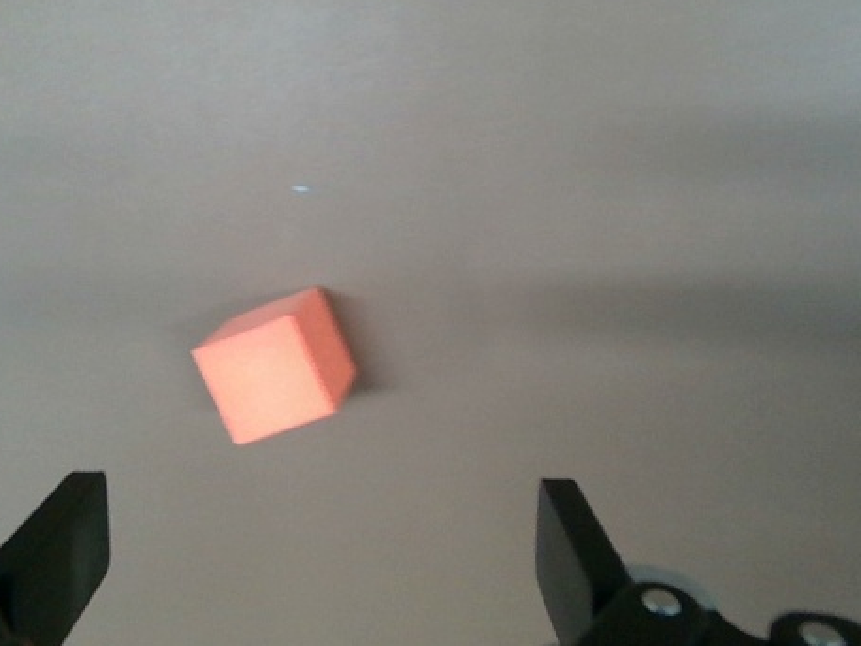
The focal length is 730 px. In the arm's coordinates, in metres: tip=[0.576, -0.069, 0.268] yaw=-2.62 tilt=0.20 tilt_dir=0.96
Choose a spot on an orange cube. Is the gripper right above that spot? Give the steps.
Orange cube: pixel (277, 368)
Going straight down, the gripper lands at: (434, 271)
Gap right in the picture ≈ -0.074 m
Gap up in the picture ≈ -0.038 m
Picture right, in the arm's axes = (cos(yaw), sin(yaw)) = (cos(-2.62), sin(-2.62)) = (-0.867, -0.498)
Picture up, in the arm's axes = (-sin(yaw), cos(yaw)) = (0.498, -0.867)
Move = gap right × picture right + gap up × picture up = -0.074 × (-0.867, -0.498) + (-0.038) × (0.498, -0.867) = (0.045, 0.070) m
Target = tip + move = (0.576, -0.069) + (0.045, 0.070) = (0.621, 0.001) m
Distance to move = √(0.045² + 0.070²) = 0.083 m
Lined up (within 0.02 m)? 0.083 ≥ 0.02, so no
